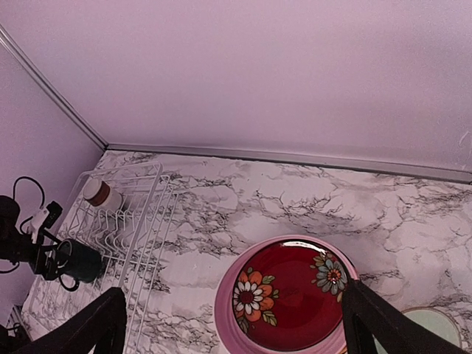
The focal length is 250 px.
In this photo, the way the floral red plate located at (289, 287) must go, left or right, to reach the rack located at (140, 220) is left.
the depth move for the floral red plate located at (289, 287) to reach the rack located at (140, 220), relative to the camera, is farther
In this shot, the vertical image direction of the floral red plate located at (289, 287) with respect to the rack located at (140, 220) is down.
